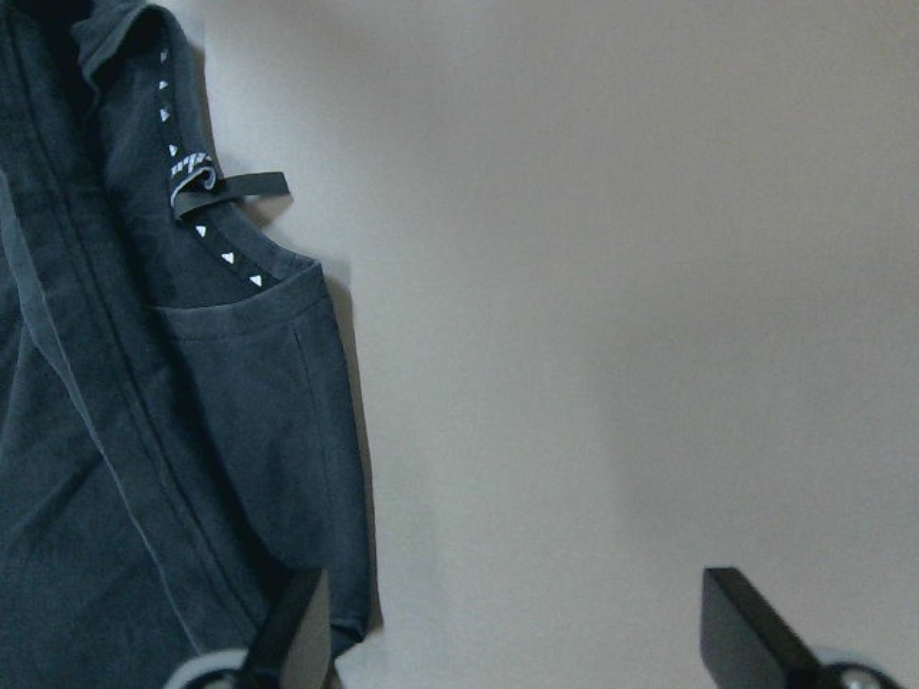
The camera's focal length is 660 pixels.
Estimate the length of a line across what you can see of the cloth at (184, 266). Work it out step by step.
Physical span: about 32.4 cm
Opposite edges: (184, 39), (184, 661)
Span in the image = 661 - 39 = 622 px
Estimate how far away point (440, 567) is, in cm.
26.4
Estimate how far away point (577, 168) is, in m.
0.309
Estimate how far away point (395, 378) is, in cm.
29.3
